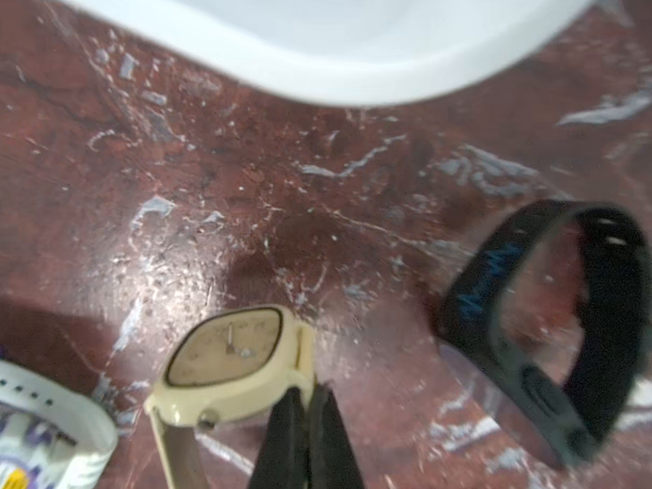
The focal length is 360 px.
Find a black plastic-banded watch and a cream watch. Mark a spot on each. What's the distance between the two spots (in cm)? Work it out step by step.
Black plastic-banded watch: pixel (562, 421), depth ≈ 9.9 cm
Cream watch: pixel (243, 356), depth ≈ 8.6 cm
Offset across the image ≈ 8.8 cm
Depth offset = 9.9 - 8.6 = 1.3 cm
Straight-line distance = √(offset across the image² + depth offset²) = √(8.8² + 1.3²) = 8.9 cm
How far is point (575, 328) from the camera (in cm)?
13.9
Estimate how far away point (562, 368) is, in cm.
14.2
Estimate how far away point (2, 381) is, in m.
0.128
